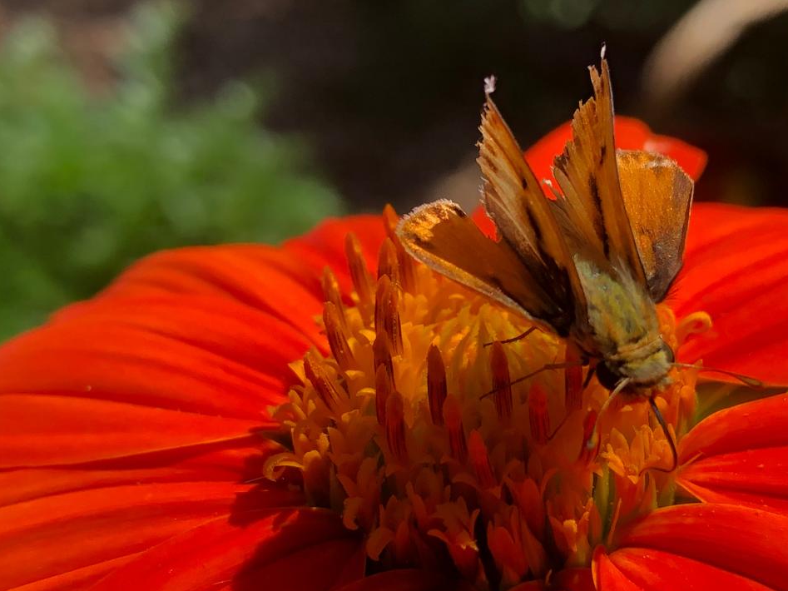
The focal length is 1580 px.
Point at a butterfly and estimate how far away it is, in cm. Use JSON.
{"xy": [573, 244], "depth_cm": 8.9}
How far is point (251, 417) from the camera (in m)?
0.097
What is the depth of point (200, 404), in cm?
9.7
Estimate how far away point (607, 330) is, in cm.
8.3
